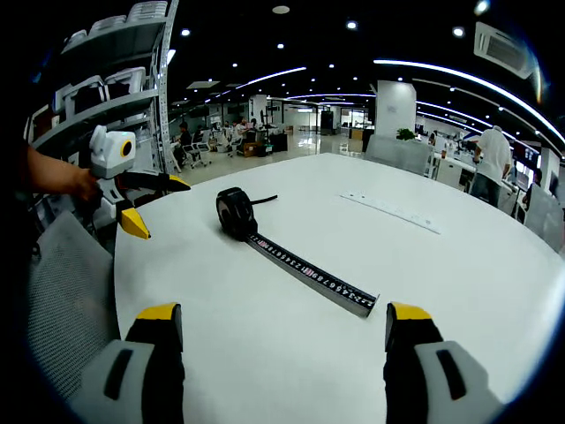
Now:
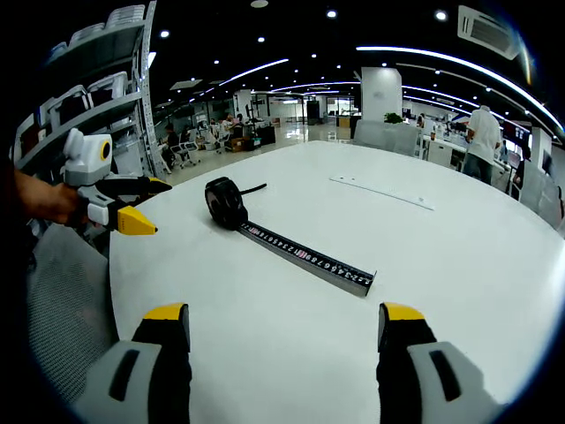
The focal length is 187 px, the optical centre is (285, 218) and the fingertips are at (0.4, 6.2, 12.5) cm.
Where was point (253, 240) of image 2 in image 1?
[261, 253]
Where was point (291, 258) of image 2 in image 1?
[298, 274]
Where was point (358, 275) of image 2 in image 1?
[361, 297]
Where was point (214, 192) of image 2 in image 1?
[225, 201]
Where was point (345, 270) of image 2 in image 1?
[349, 291]
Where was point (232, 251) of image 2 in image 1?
[239, 261]
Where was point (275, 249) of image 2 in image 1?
[283, 264]
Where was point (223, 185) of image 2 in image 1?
[235, 196]
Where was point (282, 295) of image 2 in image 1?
[286, 310]
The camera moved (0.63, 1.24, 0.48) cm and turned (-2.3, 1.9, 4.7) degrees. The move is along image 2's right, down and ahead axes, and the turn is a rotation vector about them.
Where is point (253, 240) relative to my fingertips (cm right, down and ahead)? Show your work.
Same point in image 1: (261, 253)
Lens distortion: small
With the camera's turn undone = (261, 253) rotated by (2.3, -1.9, -4.7) degrees = (258, 248)
Shift in y = 248 - 240 = 8 px, too small to triangulate
Estimated depth: about 30.0 cm
Right of the camera = (x - centre x) * depth / focal length = (253 - 285) * 30.0 / 187 = -5.1 cm
Down from the camera = (y - centre y) * depth / focal length = (240 - 218) * 30.0 / 187 = 3.5 cm
Offset = (right, down, depth) - fingertips = (-5.1, 3.5, 30.0) - (0.4, 6.2, 12.5) = (-5.5, -2.7, 17.5) cm
Between the fingers? no
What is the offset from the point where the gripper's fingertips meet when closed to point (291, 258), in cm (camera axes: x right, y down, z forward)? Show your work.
Same point in image 1: (298, 274)
Lens distortion: small
With the camera's turn undone = (298, 274) rotated by (2.3, -1.9, -4.7) degrees = (296, 265)
Shift in y = 265 - 258 = 7 px, too small to triangulate
Estimated depth: about 25.3 cm
Right of the camera = (x - centre x) * depth / focal length = (291 - 285) * 25.3 / 187 = 0.8 cm
Down from the camera = (y - centre y) * depth / focal length = (258 - 218) * 25.3 / 187 = 5.4 cm
Offset = (right, down, depth) - fingertips = (0.8, 5.4, 25.3) - (0.4, 6.2, 12.5) = (0.4, -0.8, 12.8) cm
Between the fingers? no
